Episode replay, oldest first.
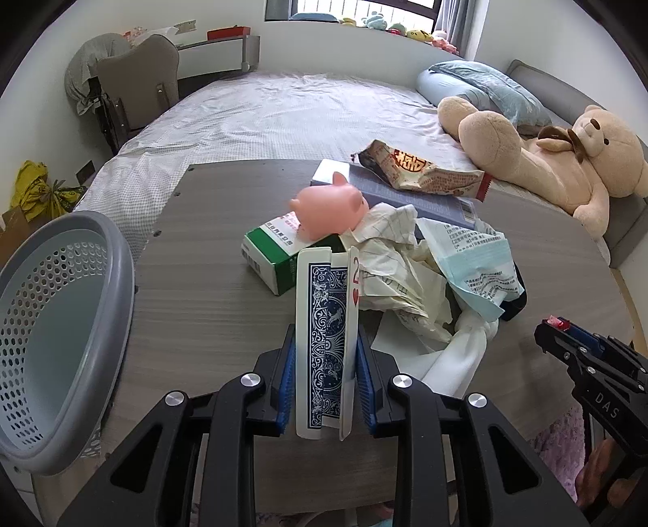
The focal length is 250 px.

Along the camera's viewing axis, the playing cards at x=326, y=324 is 10 cm out.
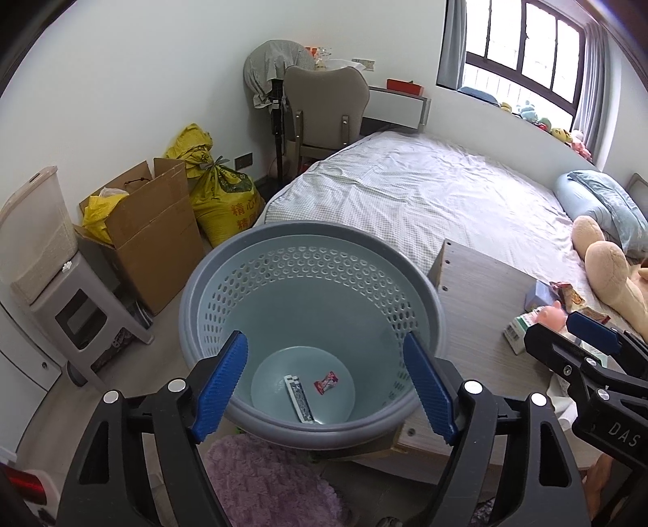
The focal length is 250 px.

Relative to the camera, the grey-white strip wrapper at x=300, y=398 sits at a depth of 39 cm.
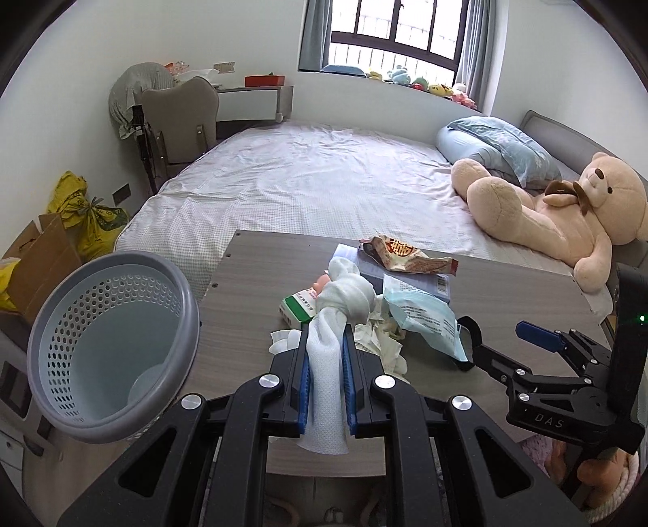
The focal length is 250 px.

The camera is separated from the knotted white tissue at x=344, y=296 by 12 cm.
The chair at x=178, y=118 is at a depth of 90 cm.
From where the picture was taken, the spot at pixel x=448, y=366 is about 24 cm away.
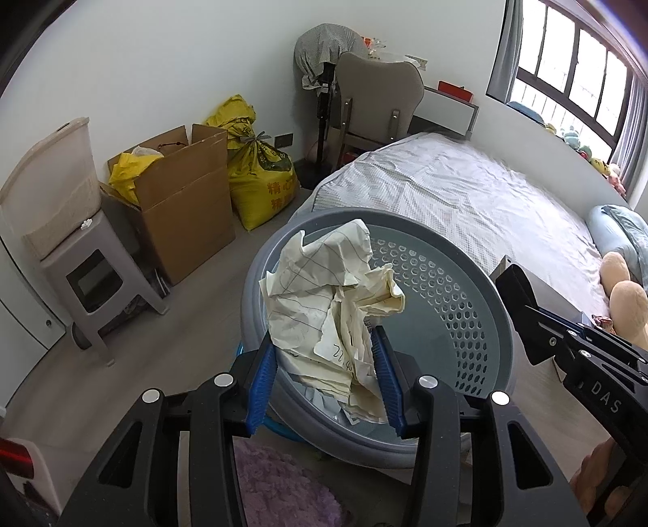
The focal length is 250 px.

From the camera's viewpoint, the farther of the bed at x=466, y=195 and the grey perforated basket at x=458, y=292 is the bed.
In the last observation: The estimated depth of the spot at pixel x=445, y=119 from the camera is 105 cm.
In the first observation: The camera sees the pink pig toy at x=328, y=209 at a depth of 14 cm.
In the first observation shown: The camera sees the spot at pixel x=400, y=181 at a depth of 18 cm.
